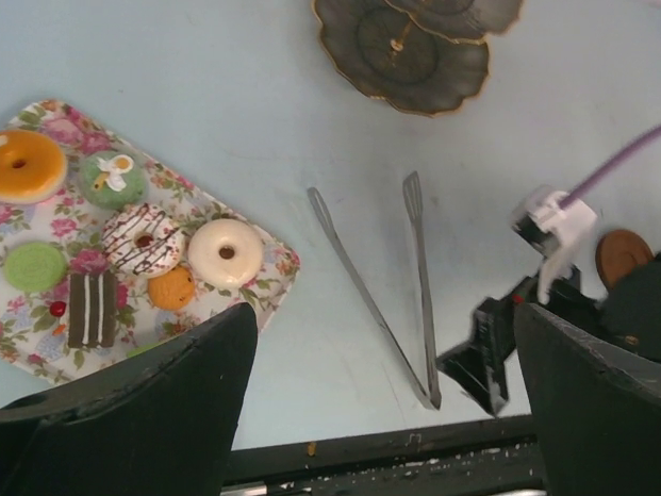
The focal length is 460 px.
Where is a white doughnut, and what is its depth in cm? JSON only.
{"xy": [226, 249], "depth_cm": 44.8}
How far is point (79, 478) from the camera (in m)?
0.07
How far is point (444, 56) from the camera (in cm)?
63.2
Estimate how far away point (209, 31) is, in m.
0.52
